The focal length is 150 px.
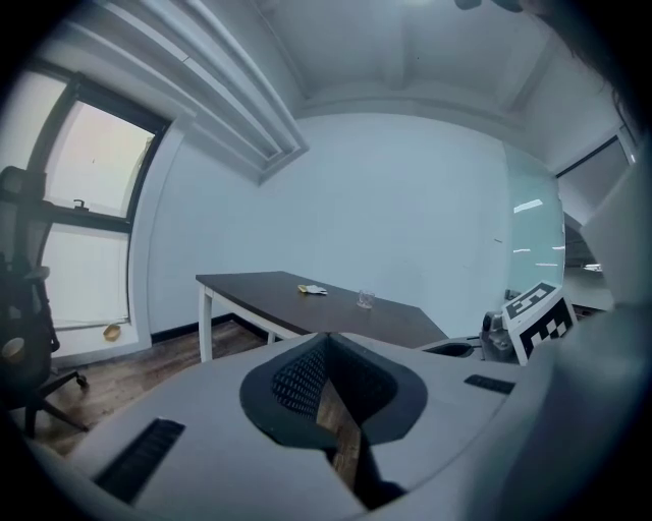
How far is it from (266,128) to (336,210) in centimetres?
118.8

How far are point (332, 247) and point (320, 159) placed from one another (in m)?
1.04

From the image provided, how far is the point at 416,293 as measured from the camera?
47.48 inches

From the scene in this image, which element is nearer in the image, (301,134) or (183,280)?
(183,280)

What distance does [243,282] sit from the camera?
2.825 feet

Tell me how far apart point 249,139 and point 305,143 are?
26.91 inches

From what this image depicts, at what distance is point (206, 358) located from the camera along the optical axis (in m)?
0.74

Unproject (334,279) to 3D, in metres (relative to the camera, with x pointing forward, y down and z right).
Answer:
(1.428, 0.190, 0.069)

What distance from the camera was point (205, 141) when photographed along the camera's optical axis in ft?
3.32

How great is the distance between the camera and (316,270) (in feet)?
4.88

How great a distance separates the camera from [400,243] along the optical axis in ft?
4.17

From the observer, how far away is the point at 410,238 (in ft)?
4.10

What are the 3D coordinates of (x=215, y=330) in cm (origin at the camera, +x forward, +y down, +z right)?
(145.7, 82.3, -128.7)

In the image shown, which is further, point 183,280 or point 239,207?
point 239,207

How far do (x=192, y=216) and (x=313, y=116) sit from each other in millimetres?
2122

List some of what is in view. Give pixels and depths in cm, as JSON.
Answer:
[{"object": "container", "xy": [366, 300], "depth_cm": 89.8}]

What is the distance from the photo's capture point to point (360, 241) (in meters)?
1.38
